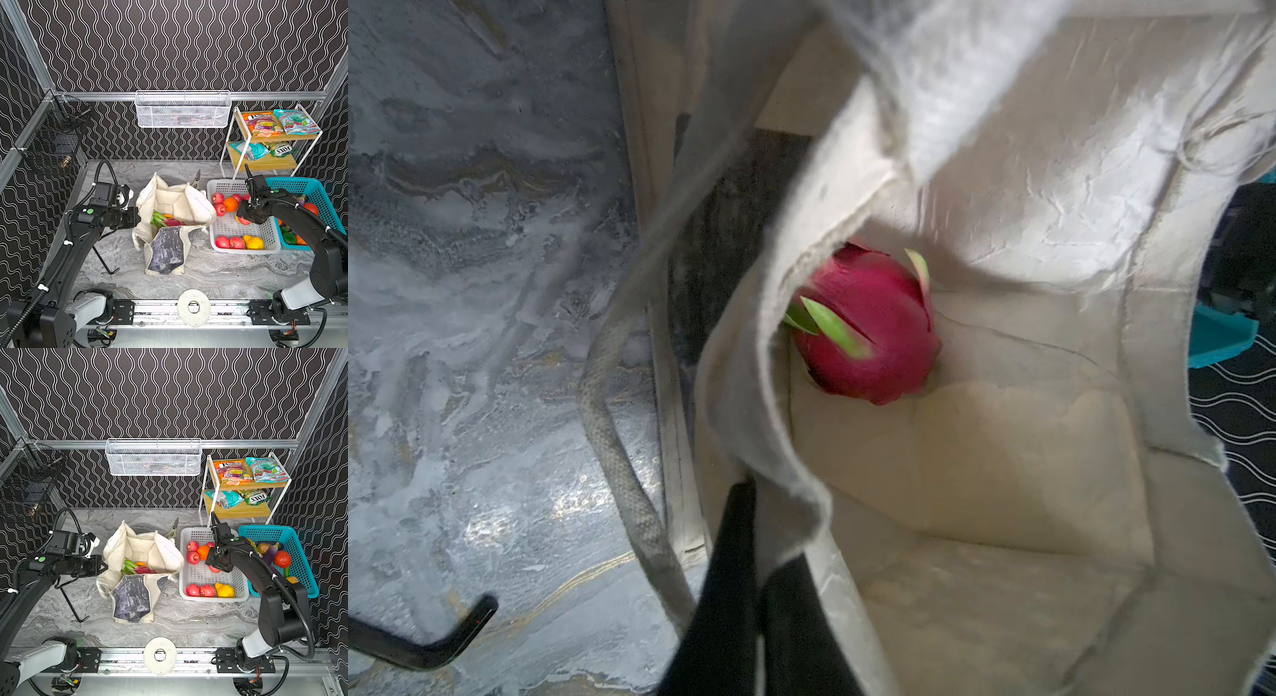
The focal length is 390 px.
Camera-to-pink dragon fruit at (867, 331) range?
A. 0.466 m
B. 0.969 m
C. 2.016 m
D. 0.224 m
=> D. 0.224 m
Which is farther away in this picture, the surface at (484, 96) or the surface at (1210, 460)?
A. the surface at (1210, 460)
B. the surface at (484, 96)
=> A. the surface at (1210, 460)
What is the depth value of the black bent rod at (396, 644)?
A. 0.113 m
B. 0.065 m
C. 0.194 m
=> C. 0.194 m
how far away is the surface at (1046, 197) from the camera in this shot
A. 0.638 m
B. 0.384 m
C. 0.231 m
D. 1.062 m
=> C. 0.231 m
